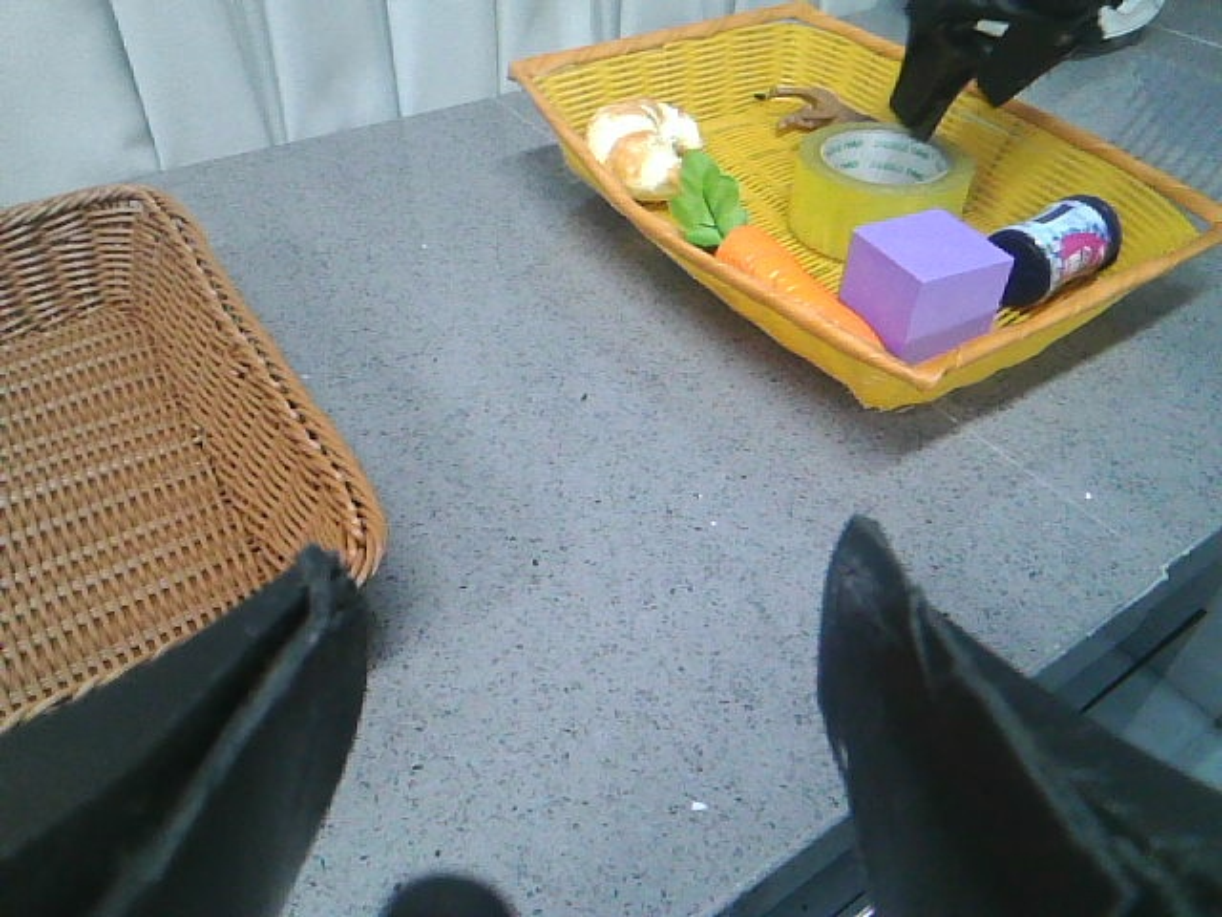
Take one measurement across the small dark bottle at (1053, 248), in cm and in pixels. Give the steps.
Real size ~ 4.2 cm
Opposite edges: (1037, 215), (1069, 280)
Size in pixels = sqrt((1069 - 1037)**2 + (280 - 215)**2) = 72 px
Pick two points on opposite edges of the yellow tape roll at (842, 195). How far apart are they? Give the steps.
Real size ~ 10.3 cm
Opposite edges: (795, 181), (963, 207)
Size in pixels = sqrt((963 - 795)**2 + (207 - 181)**2) = 170 px
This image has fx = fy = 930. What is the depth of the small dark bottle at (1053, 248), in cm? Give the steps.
Depth = focal length * real size / size in pixels = 930 * 4.2 / 72 = 54.2 cm
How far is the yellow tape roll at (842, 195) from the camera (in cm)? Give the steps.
Depth = focal length * real size / size in pixels = 930 * 10.3 / 170 = 56.3 cm
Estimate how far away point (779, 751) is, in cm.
34.8
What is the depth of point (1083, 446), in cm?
47.8
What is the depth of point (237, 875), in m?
0.081
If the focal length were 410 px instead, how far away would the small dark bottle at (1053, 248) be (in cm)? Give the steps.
Depth = focal length * real size / size in pixels = 410 * 4.2 / 72 = 23.9 cm
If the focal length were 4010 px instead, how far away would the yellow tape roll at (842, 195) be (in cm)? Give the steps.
Depth = focal length * real size / size in pixels = 4010 * 10.3 / 170 = 243.0 cm
